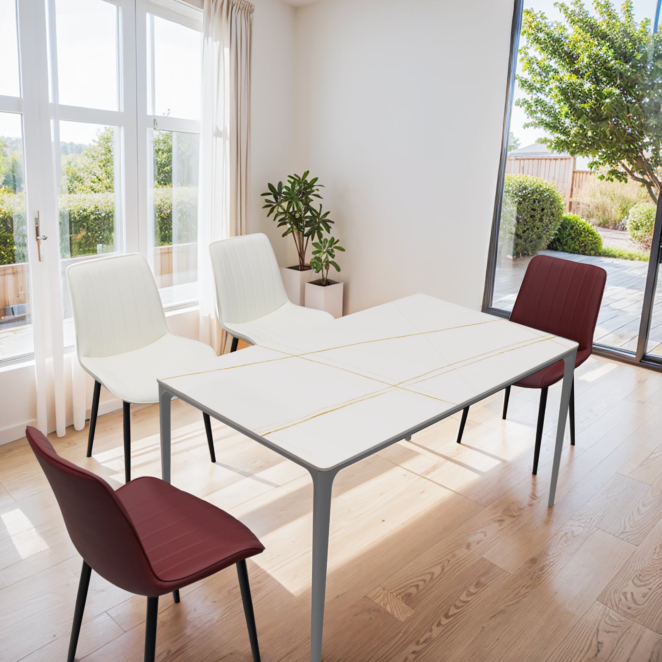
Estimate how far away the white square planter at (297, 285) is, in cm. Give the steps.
Edge pixels: (297, 265), (297, 305)
True size ≈ 30.0 cm
Size in pixels = 305 - 265 = 40 px
Focal length ≈ 630 px
Depth = focal length · true size / size in pixels = 630 · 30.0 / 40 = 472.5 cm
